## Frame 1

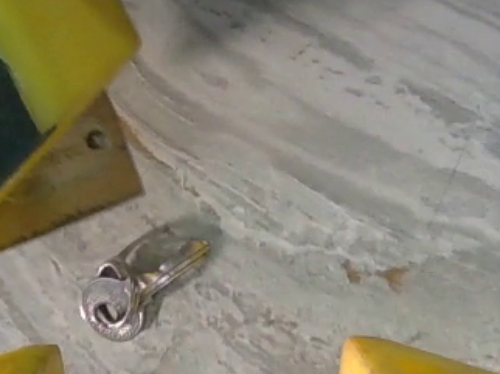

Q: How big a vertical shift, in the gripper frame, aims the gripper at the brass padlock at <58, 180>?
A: 2 cm up
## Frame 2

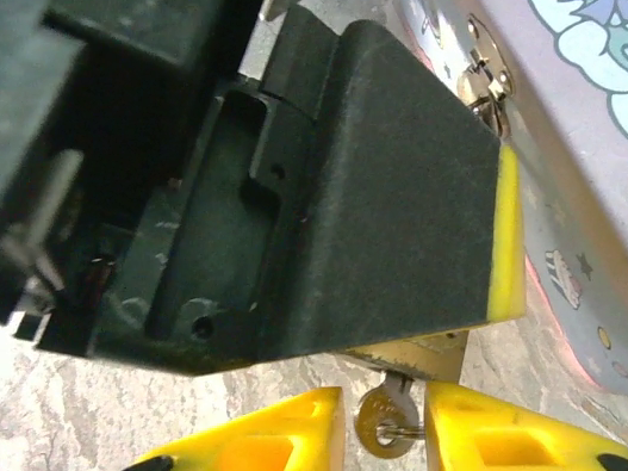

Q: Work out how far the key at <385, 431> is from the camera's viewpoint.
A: 9 cm
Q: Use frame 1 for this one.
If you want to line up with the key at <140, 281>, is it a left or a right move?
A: left
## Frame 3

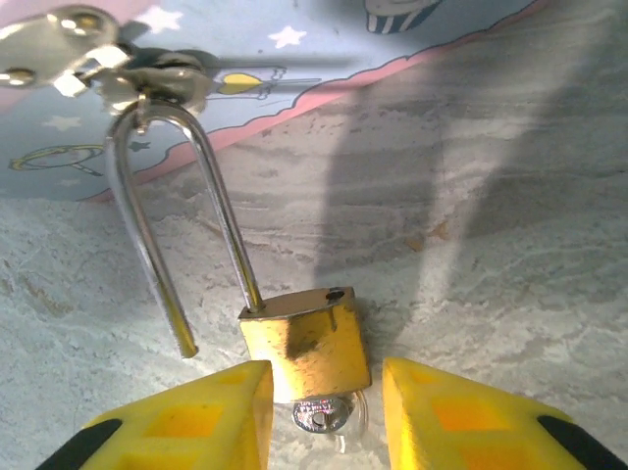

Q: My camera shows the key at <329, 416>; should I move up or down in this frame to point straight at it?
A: down
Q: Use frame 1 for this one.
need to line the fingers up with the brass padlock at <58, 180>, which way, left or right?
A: left
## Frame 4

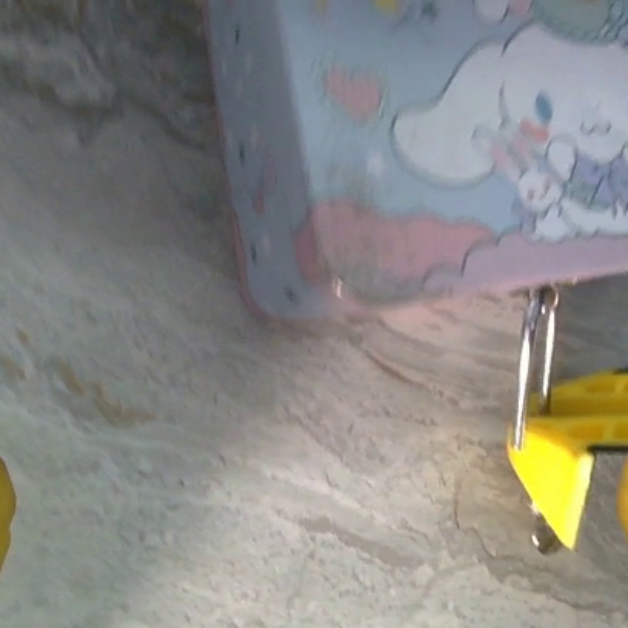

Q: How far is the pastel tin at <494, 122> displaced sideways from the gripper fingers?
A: 5 cm right
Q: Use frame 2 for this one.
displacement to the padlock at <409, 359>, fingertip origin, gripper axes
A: 0 cm right, 1 cm up, 0 cm forward
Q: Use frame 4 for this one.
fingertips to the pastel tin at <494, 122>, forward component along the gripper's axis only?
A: 9 cm
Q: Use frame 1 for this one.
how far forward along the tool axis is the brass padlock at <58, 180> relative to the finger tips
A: 2 cm
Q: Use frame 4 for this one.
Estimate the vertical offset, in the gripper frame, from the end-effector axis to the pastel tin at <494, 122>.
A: 4 cm up
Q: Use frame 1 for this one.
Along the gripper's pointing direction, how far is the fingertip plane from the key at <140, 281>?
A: 4 cm
